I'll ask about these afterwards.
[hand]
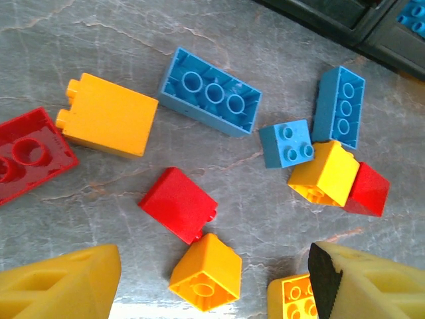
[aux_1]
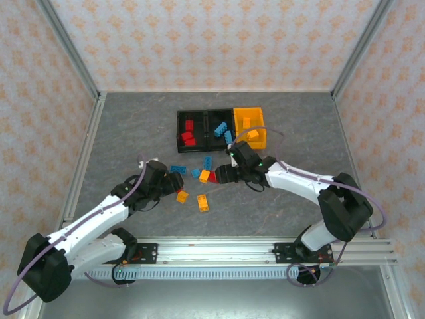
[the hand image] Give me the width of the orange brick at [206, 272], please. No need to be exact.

42 millimeters

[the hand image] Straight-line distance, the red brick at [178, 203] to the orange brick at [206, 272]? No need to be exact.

43 millimeters

